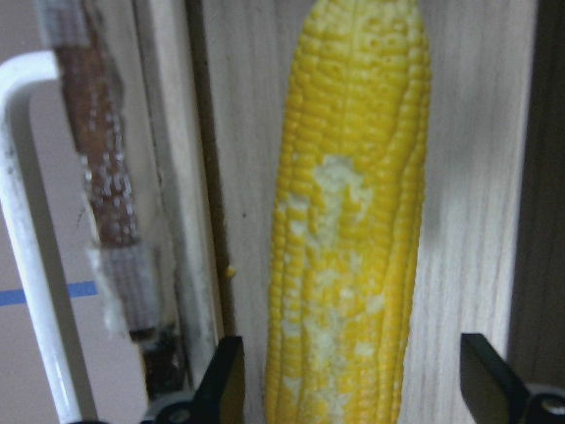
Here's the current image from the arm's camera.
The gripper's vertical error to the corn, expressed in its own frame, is 0.064 metres up.
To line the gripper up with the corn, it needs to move 0.002 metres left.
